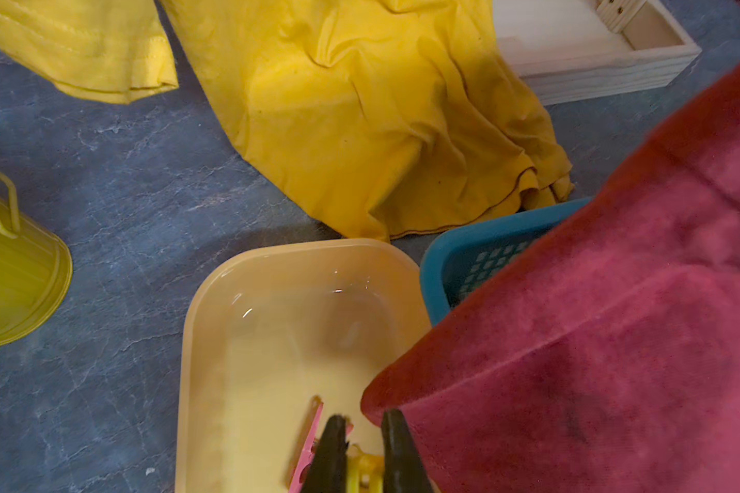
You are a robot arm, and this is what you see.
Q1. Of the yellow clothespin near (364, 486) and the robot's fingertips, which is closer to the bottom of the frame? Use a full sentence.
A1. The yellow clothespin near (364, 486) is closer to the bottom edge than the robot's fingertips.

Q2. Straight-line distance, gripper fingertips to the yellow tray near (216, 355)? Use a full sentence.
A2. From the fingertips, the distance to the yellow tray near (216, 355) comes to 7 inches.

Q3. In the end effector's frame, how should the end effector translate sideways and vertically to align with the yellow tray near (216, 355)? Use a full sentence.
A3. Aligning the claw with the yellow tray near (216, 355) in gripper coordinates takes 4 inches left and 4 inches down.

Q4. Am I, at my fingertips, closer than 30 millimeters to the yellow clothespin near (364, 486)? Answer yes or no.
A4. Yes.

